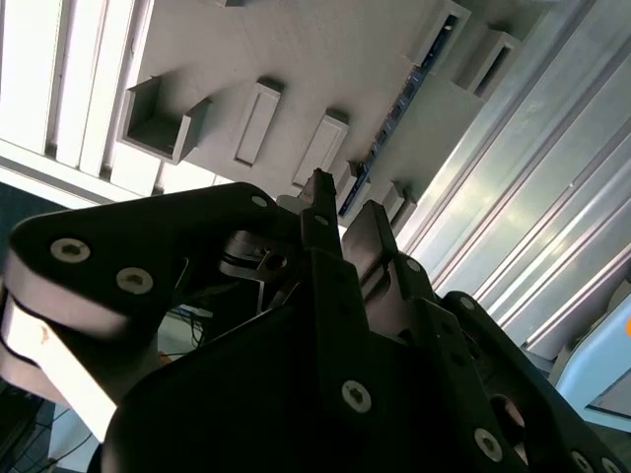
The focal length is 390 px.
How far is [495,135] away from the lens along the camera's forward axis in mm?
266

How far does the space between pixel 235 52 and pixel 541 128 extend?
208 millimetres

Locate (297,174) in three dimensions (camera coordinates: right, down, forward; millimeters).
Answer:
(-12, -40, 270)

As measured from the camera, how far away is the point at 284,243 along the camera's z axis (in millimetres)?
110

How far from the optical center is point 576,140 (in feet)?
0.873

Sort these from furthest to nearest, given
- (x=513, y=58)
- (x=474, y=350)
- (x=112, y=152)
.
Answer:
1. (x=112, y=152)
2. (x=513, y=58)
3. (x=474, y=350)

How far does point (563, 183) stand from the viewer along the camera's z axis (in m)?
0.283

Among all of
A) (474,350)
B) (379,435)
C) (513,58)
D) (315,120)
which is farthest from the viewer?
(315,120)

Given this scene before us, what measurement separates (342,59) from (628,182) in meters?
0.226

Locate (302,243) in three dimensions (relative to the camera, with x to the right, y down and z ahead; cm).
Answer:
(-0.3, 0.3, 10.9)

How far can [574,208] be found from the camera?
29.3 cm

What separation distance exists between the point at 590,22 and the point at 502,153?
88 mm

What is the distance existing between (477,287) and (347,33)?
0.229m

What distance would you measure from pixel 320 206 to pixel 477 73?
0.155m

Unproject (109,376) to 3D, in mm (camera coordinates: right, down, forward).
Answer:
(-35, 24, 66)

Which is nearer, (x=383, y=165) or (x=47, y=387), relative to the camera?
(x=47, y=387)

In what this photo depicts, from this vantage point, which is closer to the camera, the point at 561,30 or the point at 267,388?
the point at 267,388

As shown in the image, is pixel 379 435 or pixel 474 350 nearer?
pixel 379 435

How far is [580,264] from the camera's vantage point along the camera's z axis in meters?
0.318

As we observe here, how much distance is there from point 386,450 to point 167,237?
2.38 inches

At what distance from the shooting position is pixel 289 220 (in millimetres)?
120

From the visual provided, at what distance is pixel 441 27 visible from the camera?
210 mm

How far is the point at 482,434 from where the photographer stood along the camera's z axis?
2.76 inches
